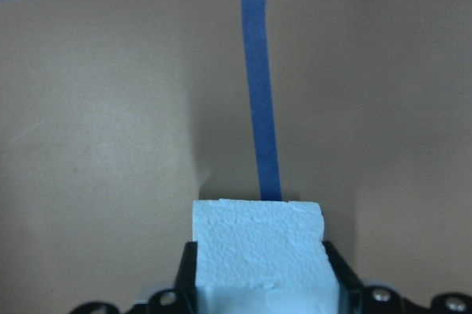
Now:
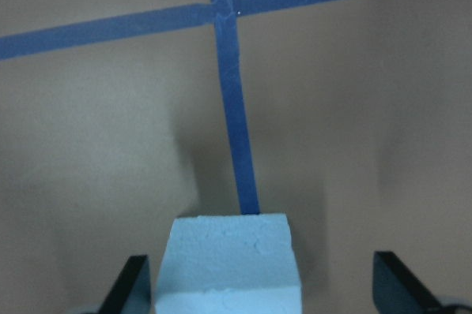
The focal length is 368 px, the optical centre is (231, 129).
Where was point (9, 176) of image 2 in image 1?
[1, 135]
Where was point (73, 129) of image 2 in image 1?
[75, 84]
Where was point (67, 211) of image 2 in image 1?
[66, 176]
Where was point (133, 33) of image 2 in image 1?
out of view
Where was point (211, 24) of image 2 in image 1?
out of view
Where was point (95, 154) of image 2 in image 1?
[99, 113]
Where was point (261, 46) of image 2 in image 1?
out of view
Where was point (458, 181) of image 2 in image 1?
out of view
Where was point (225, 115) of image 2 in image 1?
[246, 73]
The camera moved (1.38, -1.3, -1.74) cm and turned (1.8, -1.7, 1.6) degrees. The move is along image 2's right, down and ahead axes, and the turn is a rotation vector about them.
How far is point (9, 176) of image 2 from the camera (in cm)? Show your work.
Match in image 1: (1, 135)
Lens distortion: small
Corrected for the turn = (1, 135) rotated by (-1.8, 1.7, -1.6) degrees = (16, 153)
Shift in y = 153 - 176 = -23 px
Pixels from centre = 153 - 129 = 24 px
Depth = (focal length * move down - pixels from centre * move ahead) / shift = (368 * (-1.3) - 24 * (-1.74)) / (-23) = (-478.4 - (-41.76)) / (-23) = -436.64 / (-23) = 19.0 cm
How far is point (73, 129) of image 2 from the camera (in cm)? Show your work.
Match in image 1: (75, 84)
Lens distortion: small
Corrected for the turn = (75, 84) rotated by (-1.8, 1.7, -1.6) degrees = (87, 100)
Shift in y = 100 - 129 = -29 px
Pixels from centre = 100 - 129 = -29 px
Depth = (focal length * move down - pixels from centre * move ahead) / shift = (368 * (-1.3) - (-29) * (-1.74)) / (-29) = (-478.4 - 50.46) / (-29) = -528.86 / (-29) = 18.2 cm
